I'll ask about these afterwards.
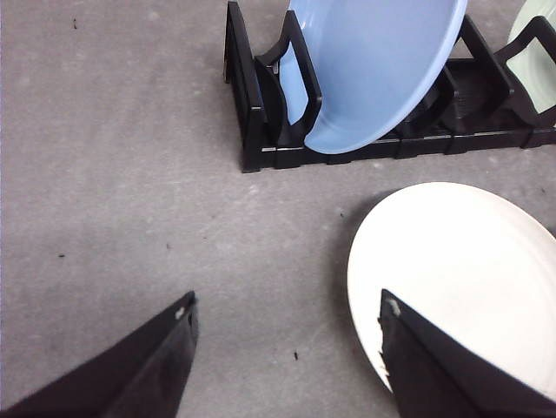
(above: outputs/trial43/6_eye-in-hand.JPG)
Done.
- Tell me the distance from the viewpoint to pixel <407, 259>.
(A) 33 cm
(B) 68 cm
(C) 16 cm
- (A) 33 cm
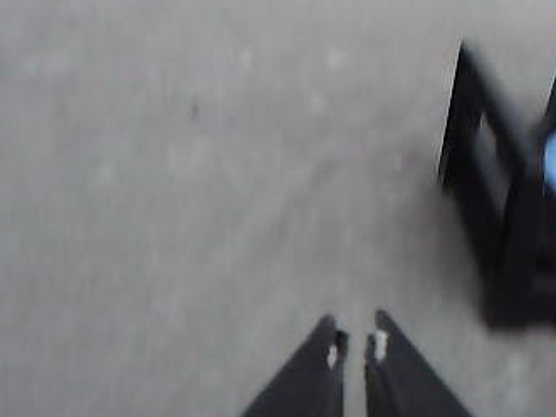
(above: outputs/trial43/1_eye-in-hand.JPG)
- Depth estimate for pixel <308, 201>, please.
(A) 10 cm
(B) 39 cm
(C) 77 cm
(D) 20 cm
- (B) 39 cm
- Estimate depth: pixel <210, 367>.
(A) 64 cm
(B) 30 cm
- (B) 30 cm
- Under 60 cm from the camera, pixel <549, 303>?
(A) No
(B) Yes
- (B) Yes
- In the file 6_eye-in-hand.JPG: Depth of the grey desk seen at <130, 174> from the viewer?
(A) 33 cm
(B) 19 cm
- (A) 33 cm
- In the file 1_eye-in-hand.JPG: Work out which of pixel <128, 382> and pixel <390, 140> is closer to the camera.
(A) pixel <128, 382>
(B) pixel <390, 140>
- (A) pixel <128, 382>
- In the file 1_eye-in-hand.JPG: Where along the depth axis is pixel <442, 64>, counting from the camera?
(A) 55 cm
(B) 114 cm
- (A) 55 cm
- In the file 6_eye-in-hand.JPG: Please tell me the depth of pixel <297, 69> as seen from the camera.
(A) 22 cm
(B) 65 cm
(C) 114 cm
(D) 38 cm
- (D) 38 cm
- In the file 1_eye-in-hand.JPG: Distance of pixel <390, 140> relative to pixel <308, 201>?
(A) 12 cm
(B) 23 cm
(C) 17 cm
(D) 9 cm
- (D) 9 cm
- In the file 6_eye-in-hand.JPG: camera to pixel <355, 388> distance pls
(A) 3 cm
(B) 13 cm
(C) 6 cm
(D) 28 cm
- (D) 28 cm
